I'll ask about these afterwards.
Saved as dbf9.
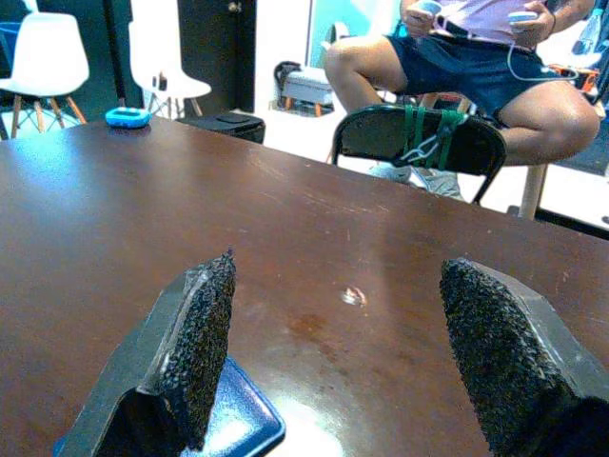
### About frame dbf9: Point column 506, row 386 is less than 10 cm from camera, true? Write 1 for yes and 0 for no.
1

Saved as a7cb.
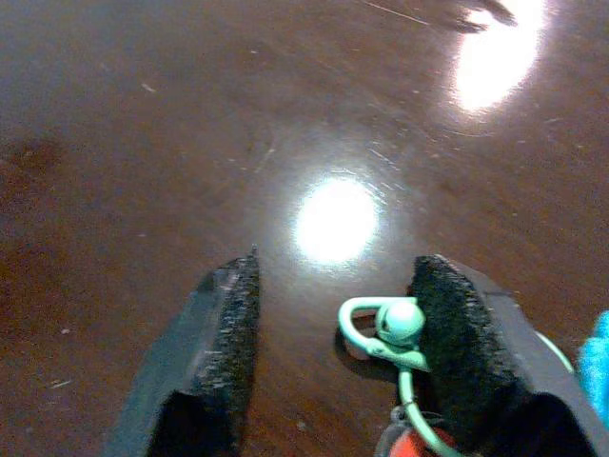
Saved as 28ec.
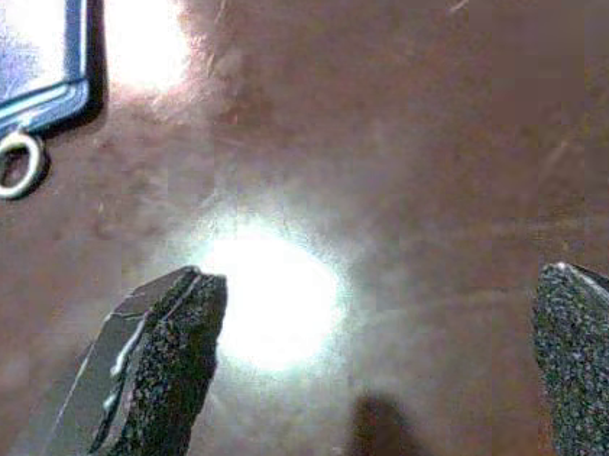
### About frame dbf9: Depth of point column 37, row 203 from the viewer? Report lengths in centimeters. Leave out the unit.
45.5

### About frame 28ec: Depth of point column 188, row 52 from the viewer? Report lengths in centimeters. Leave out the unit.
22.5

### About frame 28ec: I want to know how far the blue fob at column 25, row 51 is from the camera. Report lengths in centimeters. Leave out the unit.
23.1

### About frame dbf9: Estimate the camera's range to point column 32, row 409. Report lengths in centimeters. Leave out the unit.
22.8

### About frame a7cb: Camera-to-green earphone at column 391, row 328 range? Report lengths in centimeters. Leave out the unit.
9.6

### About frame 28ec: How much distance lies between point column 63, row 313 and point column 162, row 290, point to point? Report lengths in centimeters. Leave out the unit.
12.1

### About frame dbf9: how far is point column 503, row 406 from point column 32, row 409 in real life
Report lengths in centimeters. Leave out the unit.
26.2

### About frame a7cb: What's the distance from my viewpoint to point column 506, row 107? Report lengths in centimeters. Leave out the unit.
15.8

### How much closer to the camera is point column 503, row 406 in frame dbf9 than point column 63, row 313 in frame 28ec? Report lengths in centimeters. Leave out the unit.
11.8

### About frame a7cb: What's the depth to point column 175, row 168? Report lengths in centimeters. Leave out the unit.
13.7

